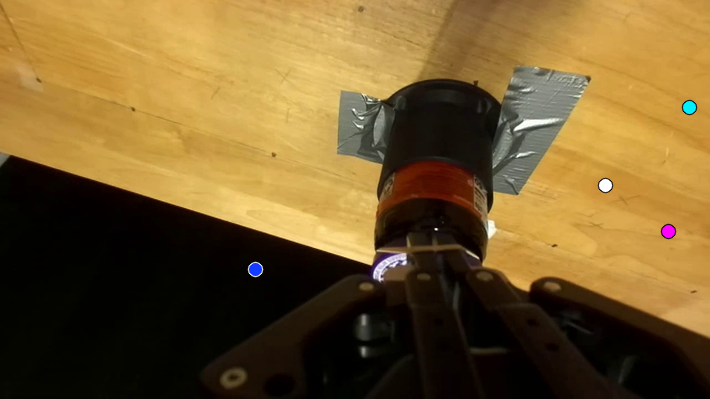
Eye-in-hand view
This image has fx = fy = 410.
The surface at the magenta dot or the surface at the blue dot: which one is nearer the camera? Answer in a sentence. For the surface at the magenta dot versus the surface at the blue dot, closer to the camera is the surface at the magenta dot.
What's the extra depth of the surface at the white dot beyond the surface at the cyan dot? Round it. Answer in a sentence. Taking the surface at the cyan dot as the reference, the surface at the white dot is farther away by 3 inches.
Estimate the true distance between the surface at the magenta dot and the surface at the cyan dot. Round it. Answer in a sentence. The surface at the magenta dot and the surface at the cyan dot are 6 inches apart.
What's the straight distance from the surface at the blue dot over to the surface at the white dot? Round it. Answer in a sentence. As the crow flies, the surface at the blue dot to the surface at the white dot is 18 inches.
